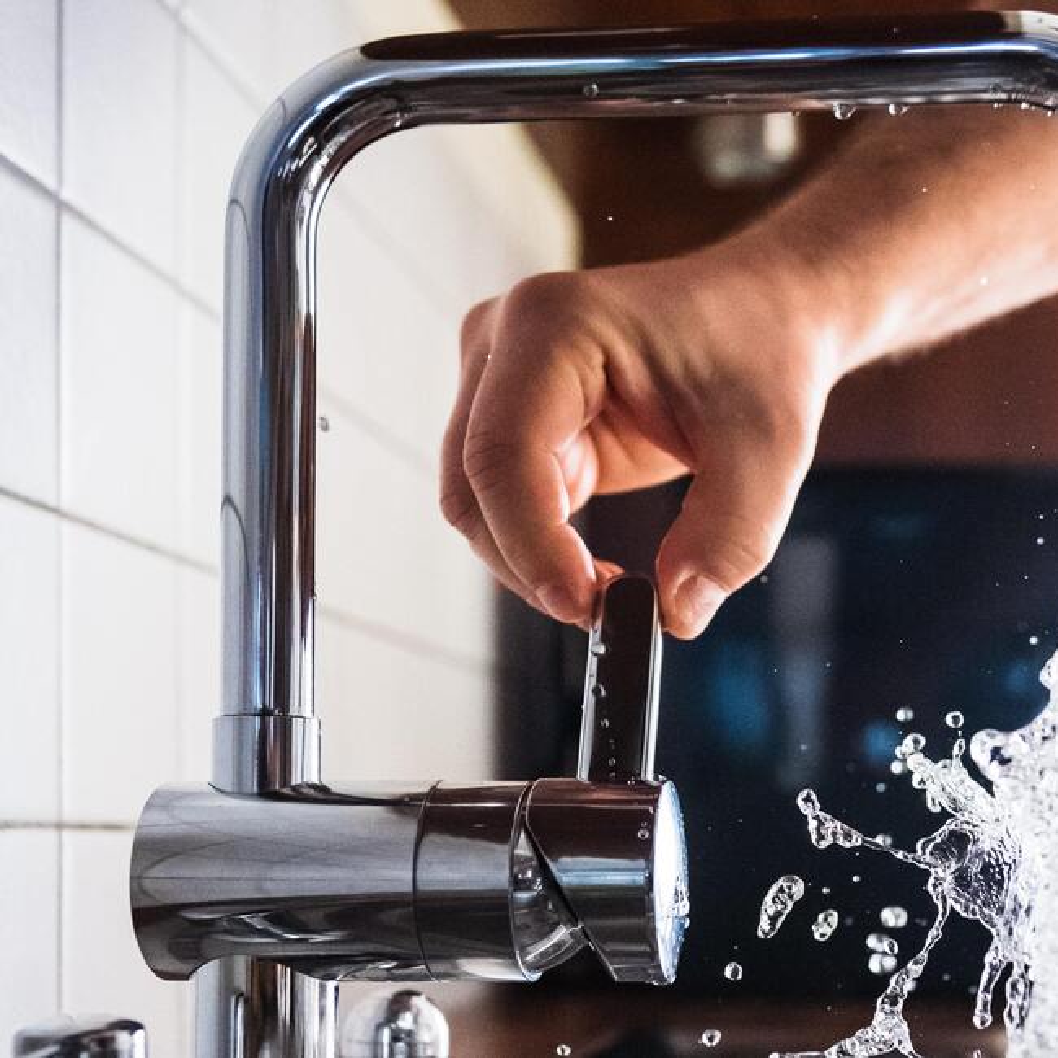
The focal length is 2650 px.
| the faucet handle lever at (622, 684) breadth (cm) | 1.9 |
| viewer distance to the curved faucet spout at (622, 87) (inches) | 25.9 |
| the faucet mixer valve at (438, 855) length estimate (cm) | 13.1 |
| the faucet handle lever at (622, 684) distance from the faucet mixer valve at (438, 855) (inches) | 3.6 |
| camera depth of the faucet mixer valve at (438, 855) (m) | 0.621 |
